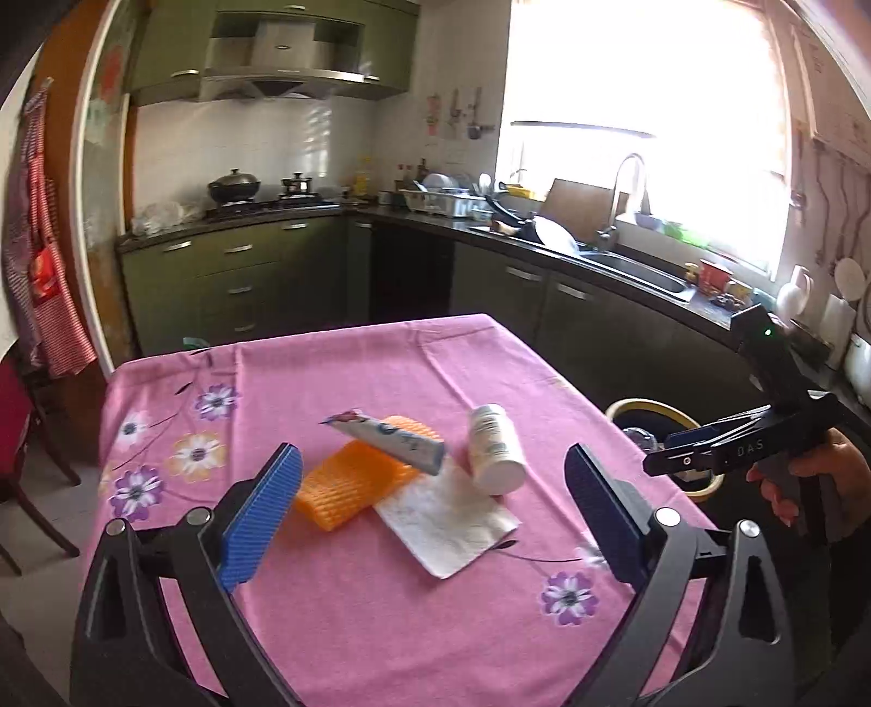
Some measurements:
open gripper how much for the white pill bottle?
Answer: 0.045 metres.
which of the orange sponge and the pink floral cloth does the camera see from farther away
Answer: The orange sponge.
From this vantage point, how far off is the white pill bottle?
Answer: 0.264 metres.
